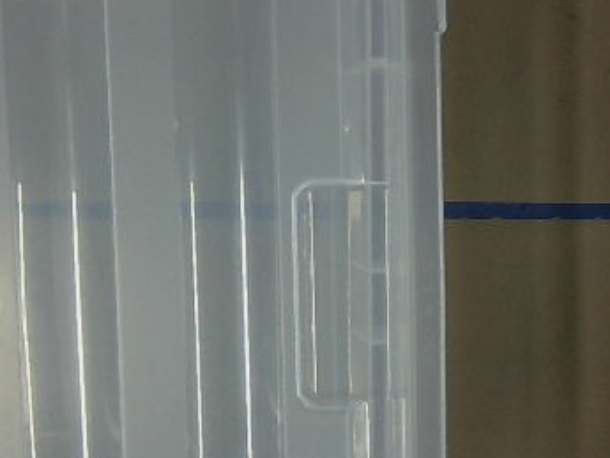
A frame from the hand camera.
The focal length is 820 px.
### For the point at [510, 243] and the point at [241, 7], whose distance to the camera is larger?
point at [510, 243]

### Tell me the distance between the camera and the point at [593, 294]. Use inches. Digits only.
19.4

### At what distance from the camera does the point at [469, 428] appear in inches? Digits only.
19.8

### How far from the camera would you say the point at [589, 250] is in inches? Digits only.
19.3

### the depth at the point at [423, 25] in inches? Digits only.
11.5

